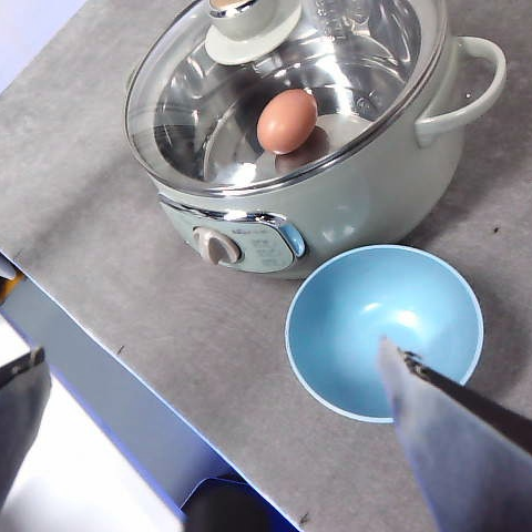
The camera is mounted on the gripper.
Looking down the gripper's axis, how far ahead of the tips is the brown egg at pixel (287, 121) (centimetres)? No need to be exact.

Roughly 29 centimetres ahead of the tips.

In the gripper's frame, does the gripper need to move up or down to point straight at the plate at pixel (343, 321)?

Move the gripper down.

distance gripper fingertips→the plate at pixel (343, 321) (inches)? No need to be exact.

It measures 10 inches.

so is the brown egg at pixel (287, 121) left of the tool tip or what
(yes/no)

no

